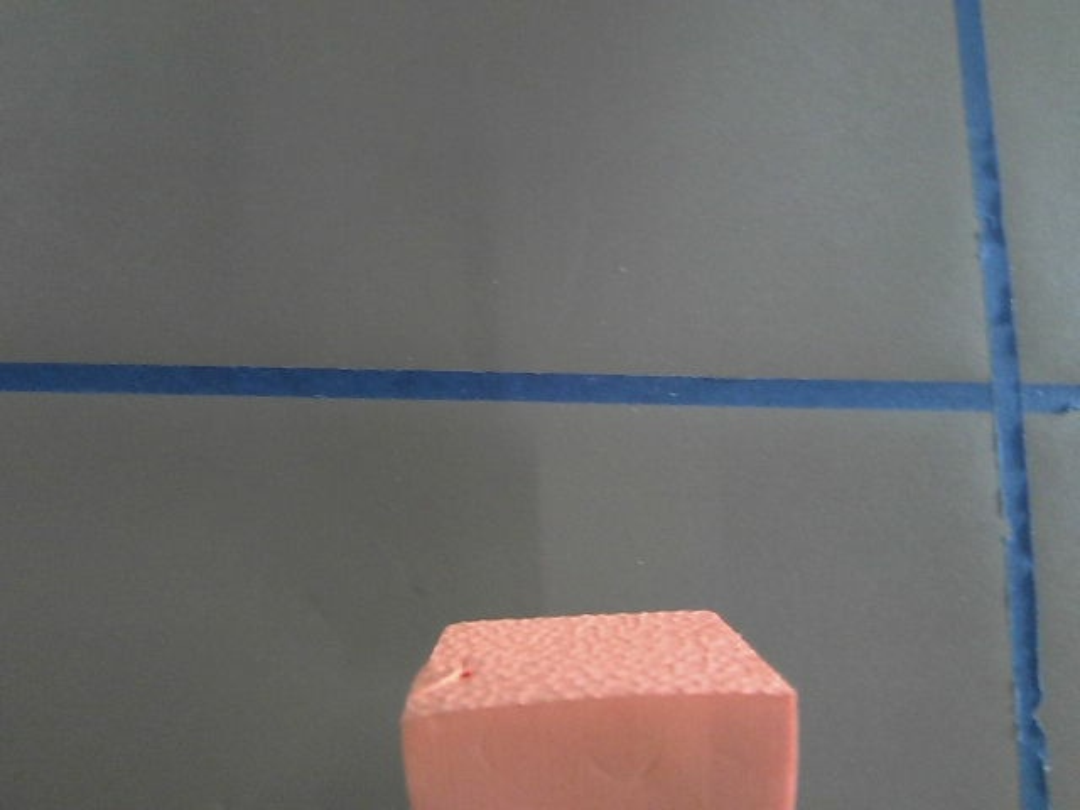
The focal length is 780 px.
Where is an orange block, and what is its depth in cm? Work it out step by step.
Location: (625, 709)
Endpoints: (405, 710), (795, 710)
Apparent size = 795 - 405 = 390 px
Physical size: about 5.9 cm
Distance from the camera = focal length * physical size / apparent size = 780 * 5.9 / 390 = 11.8 cm
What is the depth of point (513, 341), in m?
0.267
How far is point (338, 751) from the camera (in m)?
0.251
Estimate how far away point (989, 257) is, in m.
0.273
